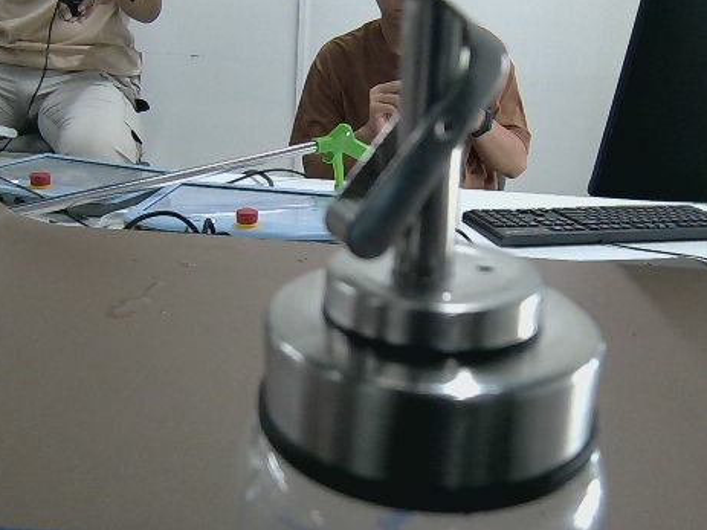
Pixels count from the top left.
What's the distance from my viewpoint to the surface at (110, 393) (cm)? 39.2 centimeters
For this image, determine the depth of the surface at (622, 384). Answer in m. 0.439 meters
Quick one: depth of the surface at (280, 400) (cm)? 9.8 centimeters
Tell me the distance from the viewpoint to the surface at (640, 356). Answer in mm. 478 millimeters
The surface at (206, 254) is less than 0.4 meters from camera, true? no
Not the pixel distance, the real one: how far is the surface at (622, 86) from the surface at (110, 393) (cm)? 56.8 centimeters
